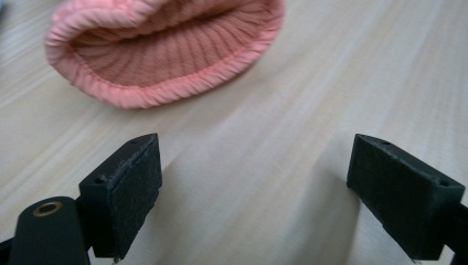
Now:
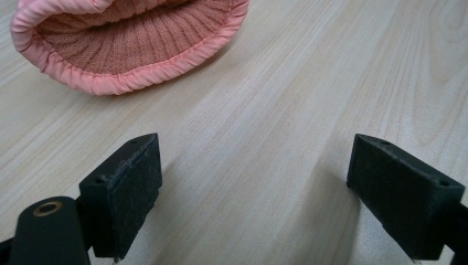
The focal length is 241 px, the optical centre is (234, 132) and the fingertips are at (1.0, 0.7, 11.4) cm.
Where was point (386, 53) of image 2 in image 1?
[423, 72]
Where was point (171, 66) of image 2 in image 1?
[200, 80]
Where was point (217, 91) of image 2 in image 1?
[245, 105]
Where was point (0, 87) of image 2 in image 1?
[26, 94]
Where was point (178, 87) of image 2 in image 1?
[205, 101]
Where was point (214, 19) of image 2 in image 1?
[246, 32]
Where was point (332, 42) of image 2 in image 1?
[365, 58]
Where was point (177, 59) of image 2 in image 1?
[206, 72]
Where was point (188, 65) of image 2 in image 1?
[217, 79]
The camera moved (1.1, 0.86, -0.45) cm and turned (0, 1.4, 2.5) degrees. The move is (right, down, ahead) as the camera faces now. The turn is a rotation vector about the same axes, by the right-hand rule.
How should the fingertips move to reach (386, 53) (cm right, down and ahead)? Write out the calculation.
Same point in image 1: (423, 72)
Lens distortion: small
Without the rotation = (423, 72) rotated by (0, -1.4, -2.5) degrees = (411, 65)
Disparity in x = 411 − 386 = 25 px
Pixels from centre = 411 − 234 = 177 px
Depth = (focal length × move right − pixels from centre × move ahead) ÷ disparity = (241 × 1.1 − 177 × (-0.45)) ÷ 25 = (265.1 − (-79.65)) ÷ 25 = 344.75 ÷ 25 = 13.8 cm
Right of the camera ≈ 8.9 cm
Down from the camera ≈ -4.6 cm
Offset = (right, down, depth) − fingertips = (8.9, -4.6, 13.8) − (1.0, 0.7, 11.4) = (7.9, -5.3, 2.4) cm
If I closed now, would that point be between the fingertips? no
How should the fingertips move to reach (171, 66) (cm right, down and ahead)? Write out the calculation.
Same point in image 1: (200, 80)
Lens distortion: small
Without the rotation = (200, 80) rotated by (0, -1.4, -2.5) degrees = (192, 81)
Disparity in x = 192 − 171 = 21 px
Pixels from centre = 192 − 234 = -42 px
Depth = (focal length × move right − pixels from centre × move ahead) ÷ disparity = (241 × 1.1 − (-42) × (-0.45)) ÷ 21 = (265.1 − 18.9) ÷ 21 = 246.2 ÷ 21 = 11.7 cm
Right of the camera = (x − centre x) × depth ÷ focal length = (171 − 234) × 11.7 ÷ 241 = -3.1 cm
Down from the camera = (y − centre y) × depth ÷ focal length = (66 − 132) × 11.7 ÷ 241 = -3.2 cm
Offset = (right, down, depth) − fingertips = (-3.1, -3.2, 11.7) − (1.0, 0.7, 11.4) = (-4.1, -3.9, 0.3) cm
If I closed now, would that point be between the fingertips? no
